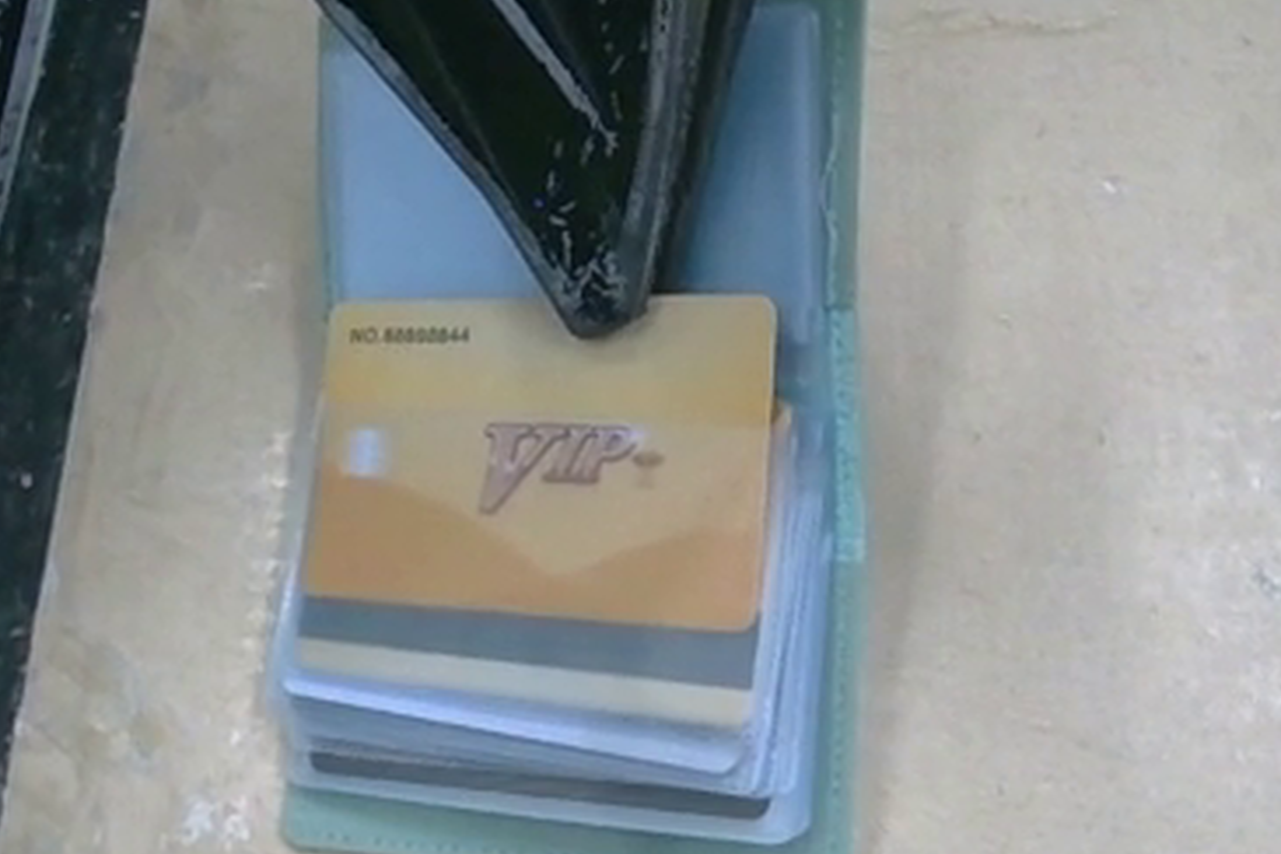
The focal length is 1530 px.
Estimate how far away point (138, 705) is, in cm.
29.5
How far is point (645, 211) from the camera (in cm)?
23.1
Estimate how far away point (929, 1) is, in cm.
33.3
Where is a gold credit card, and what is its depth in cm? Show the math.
Pixel: (537, 463)
Edge pixels: (319, 440), (766, 467)
Span in the image = sqrt((766 - 319)^2 + (467 - 440)^2) = 448 px
Real span ≈ 8.0 cm
Distance from the camera = focal length * real span / span in the image = 1530 * 8.0 / 448 = 27.3 cm
